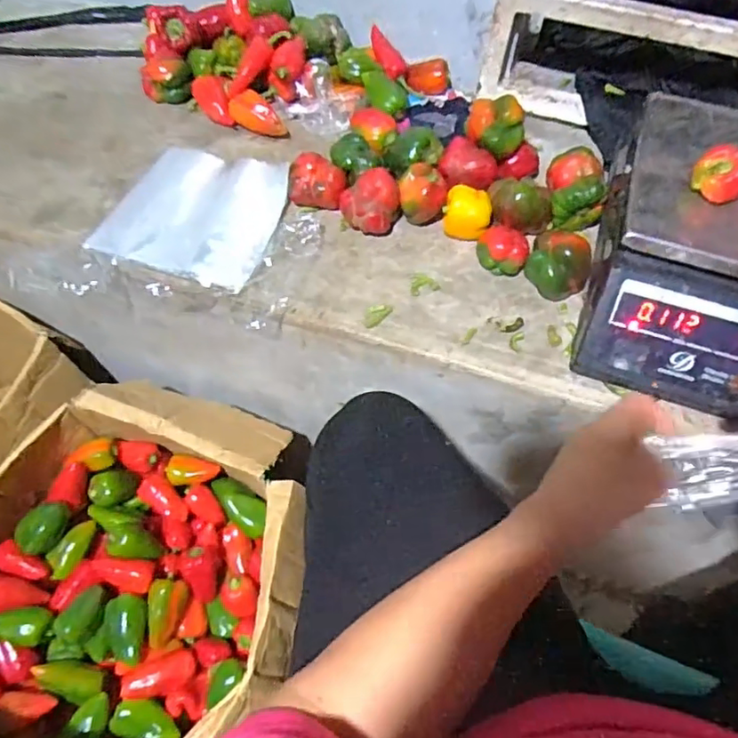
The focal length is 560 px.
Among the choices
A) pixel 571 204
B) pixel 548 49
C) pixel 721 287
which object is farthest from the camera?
pixel 548 49

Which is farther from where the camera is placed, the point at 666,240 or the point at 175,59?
the point at 175,59

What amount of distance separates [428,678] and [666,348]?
0.355m

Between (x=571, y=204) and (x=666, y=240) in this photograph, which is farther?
(x=571, y=204)

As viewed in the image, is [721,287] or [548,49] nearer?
[721,287]

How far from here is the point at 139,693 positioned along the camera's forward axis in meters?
0.605

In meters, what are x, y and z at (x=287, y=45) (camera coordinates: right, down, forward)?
(-0.097, -0.385, 0.672)

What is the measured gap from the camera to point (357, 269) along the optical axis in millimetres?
585

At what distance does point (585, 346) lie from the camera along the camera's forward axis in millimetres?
519

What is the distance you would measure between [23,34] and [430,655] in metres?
0.994

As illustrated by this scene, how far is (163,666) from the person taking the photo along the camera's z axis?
62.7 cm

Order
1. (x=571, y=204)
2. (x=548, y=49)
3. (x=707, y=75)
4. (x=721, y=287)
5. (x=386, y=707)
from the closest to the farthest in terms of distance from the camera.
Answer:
(x=386, y=707), (x=721, y=287), (x=571, y=204), (x=707, y=75), (x=548, y=49)

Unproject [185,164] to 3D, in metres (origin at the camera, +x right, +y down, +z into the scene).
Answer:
(-0.214, -0.239, 0.659)

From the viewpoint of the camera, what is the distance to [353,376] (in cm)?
62.0

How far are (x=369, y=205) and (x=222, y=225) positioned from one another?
16.3 cm

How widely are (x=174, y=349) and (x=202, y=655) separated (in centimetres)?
36.5

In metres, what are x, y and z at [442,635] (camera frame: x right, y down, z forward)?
(0.042, 0.151, 0.321)

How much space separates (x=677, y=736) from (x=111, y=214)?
25.95 inches

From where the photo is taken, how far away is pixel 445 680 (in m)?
0.308

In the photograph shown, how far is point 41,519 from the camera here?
65.1cm

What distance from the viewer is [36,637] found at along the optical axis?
0.609 m

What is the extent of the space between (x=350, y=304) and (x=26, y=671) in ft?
1.722

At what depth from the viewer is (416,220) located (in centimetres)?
63.4
